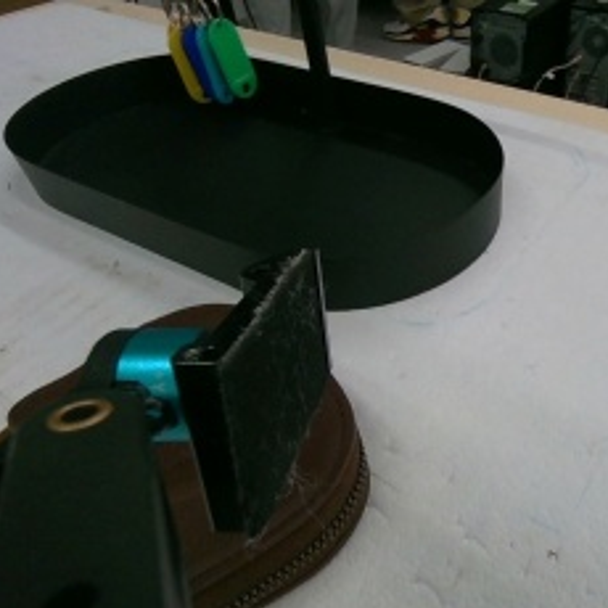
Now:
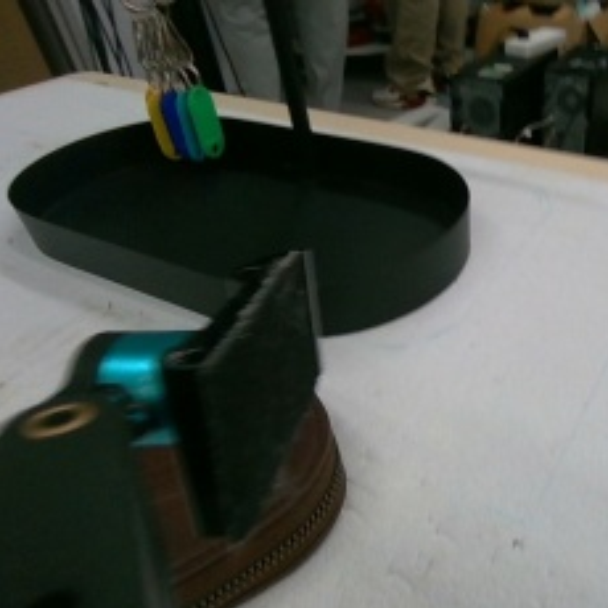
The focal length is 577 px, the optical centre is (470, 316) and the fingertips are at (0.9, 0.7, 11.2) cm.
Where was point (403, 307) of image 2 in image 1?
[429, 282]
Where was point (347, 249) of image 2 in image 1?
[369, 211]
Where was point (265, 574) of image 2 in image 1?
[286, 580]
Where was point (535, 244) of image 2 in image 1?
[571, 213]
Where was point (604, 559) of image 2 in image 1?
out of view
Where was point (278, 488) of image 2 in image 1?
[291, 483]
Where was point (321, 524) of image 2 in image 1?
[344, 526]
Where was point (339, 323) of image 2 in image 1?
[361, 298]
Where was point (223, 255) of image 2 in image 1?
[237, 211]
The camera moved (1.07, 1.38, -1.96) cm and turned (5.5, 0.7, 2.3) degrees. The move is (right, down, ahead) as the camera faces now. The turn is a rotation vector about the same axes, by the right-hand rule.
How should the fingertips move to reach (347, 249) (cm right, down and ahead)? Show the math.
Same point in image 1: (369, 211)
Lens distortion: small
Without the rotation = (369, 211) rotated by (-5.5, -0.7, -2.3) degrees = (360, 271)
Parallax in y = 271 - 249 = 22 px
Pixels from centre = 271 - 316 = -45 px
Depth = (focal length · move down - pixels from centre · move ahead) / parallax = (577 · 1.38 - (-45) · (-1.96)) / 22 = (796.26 - 88.2) / 22 = 708.06 / 22 = 32.2 cm
Right of the camera = (x - centre x) · depth / focal length = (347 - 470) · 32.2 / 577 = -6.9 cm
Down from the camera = (y - centre y) · depth / focal length = (249 - 316) · 32.2 / 577 = -3.7 cm
Offset = (right, down, depth) - fingertips = (-6.9, -3.7, 32.2) - (0.9, 0.7, 11.2) = (-7.8, -4.4, 21.0) cm
Would the fingertips close on that exact spot? no
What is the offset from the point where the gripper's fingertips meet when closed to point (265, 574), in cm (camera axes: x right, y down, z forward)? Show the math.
Same point in image 1: (286, 580)
Lens distortion: small
Without the rotation = (286, 580) rotated by (-5.5, -0.7, -2.3) degrees = (281, 659)
Parallax in y = 659 - 574 = 85 px
Pixels from centre = 659 - 316 = 343 px
Depth = (focal length · move down - pixels from centre · move ahead) / parallax = (577 · 1.38 - 343 · (-1.96)) / 85 = (796.26 - (-672.28)) / 85 = 1468.54 / 85 = 17.3 cm
Right of the camera = (x - centre x) · depth / focal length = (265 - 470) · 17.3 / 577 = -6.1 cm
Down from the camera = (y - centre y) · depth / focal length = (574 - 316) · 17.3 / 577 = 7.7 cm
Offset = (right, down, depth) - fingertips = (-6.1, 7.7, 17.3) - (0.9, 0.7, 11.2) = (-7.0, 7.0, 6.1) cm
Would the fingertips close on that exact spot? no
